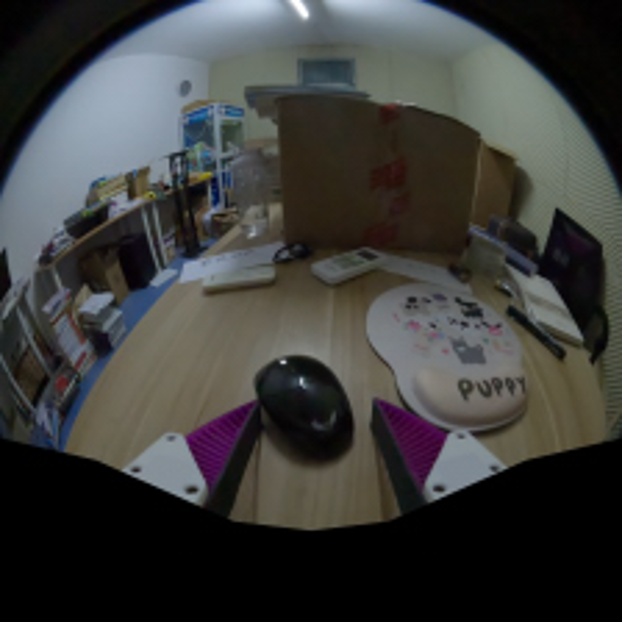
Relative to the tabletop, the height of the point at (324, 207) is 3.5 inches.
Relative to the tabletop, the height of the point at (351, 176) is 6.0 inches.
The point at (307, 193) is 4.6 inches above the tabletop.
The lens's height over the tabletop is 7.5 inches.
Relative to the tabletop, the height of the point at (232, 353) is 0.0 inches.
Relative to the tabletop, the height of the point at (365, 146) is 8.4 inches.
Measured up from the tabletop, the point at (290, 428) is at 1.2 inches.
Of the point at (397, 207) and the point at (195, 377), the point at (397, 207) is higher.
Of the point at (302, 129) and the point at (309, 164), the point at (309, 164) is lower.
